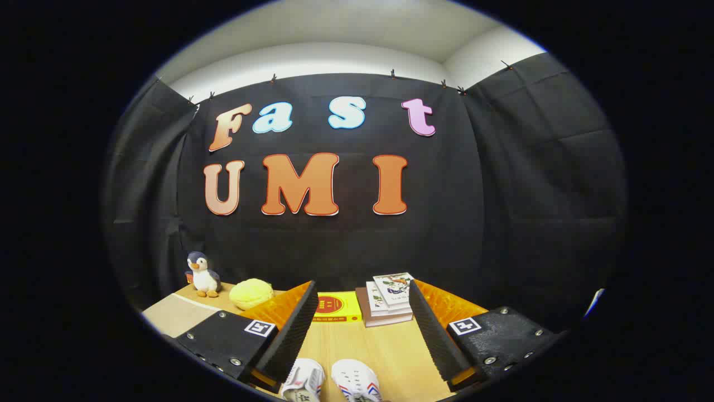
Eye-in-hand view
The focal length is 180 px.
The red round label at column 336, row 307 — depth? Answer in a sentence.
Relative to the camera, the red round label at column 336, row 307 sits at a depth of 516 mm.

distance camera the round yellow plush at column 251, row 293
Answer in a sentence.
Measured from the camera, the round yellow plush at column 251, row 293 is 457 mm away.

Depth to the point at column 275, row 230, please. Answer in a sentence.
The estimated depth of the point at column 275, row 230 from the camera is 775 mm.

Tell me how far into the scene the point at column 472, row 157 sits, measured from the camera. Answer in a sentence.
Looking through the camera, the point at column 472, row 157 is about 868 mm away.

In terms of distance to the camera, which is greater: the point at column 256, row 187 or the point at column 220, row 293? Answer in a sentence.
Comparing how far the point at column 256, row 187 and the point at column 220, row 293 are from the camera, the farther is the point at column 256, row 187.

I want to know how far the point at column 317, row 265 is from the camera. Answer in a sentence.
Along the camera's viewing axis, the point at column 317, row 265 is 792 mm out.

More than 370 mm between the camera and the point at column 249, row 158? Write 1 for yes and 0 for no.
1

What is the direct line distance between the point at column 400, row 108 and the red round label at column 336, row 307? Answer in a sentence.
The vector from the point at column 400, row 108 to the red round label at column 336, row 307 has a length of 1085 mm.

